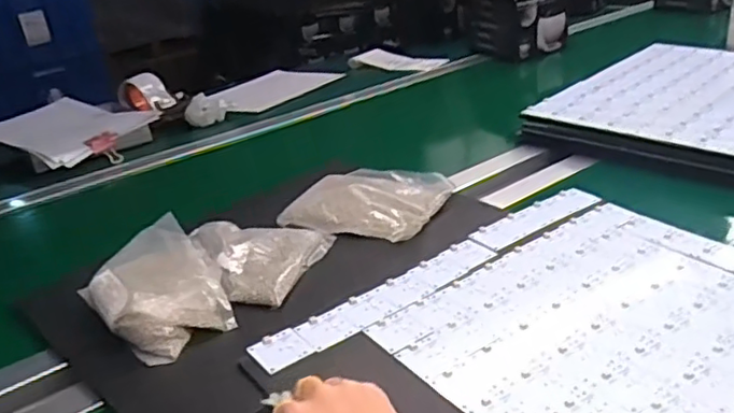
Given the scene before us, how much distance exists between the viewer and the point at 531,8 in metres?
1.417

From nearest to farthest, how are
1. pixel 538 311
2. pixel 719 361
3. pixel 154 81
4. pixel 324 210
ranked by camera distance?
pixel 719 361, pixel 538 311, pixel 324 210, pixel 154 81

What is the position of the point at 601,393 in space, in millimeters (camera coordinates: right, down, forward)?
(184, 147, 530)

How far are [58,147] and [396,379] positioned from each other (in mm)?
779

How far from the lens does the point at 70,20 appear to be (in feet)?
7.195

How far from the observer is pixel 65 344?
0.647 metres

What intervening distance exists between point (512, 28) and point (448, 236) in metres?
0.836

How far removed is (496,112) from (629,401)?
1.068m

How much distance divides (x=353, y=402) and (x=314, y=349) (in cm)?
16.2

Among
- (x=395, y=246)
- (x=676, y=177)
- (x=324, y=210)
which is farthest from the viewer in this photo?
(x=676, y=177)

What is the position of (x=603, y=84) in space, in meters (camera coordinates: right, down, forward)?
(0.395, -0.204, 1.126)

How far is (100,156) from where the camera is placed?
111.8 centimetres

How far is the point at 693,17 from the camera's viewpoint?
5.722 feet

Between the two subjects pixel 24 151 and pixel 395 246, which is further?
pixel 24 151

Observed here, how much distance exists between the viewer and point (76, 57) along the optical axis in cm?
218.7

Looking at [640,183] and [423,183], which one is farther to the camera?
[640,183]

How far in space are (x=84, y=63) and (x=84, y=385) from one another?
183.8 cm

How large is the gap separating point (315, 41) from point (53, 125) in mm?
1561

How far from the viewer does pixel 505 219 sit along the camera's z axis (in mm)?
783

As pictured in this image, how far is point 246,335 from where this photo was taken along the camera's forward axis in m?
0.636

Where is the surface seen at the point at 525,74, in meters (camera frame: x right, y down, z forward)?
(0.354, -0.294, 1.501)

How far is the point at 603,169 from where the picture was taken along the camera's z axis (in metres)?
0.981

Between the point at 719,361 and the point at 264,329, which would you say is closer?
the point at 719,361
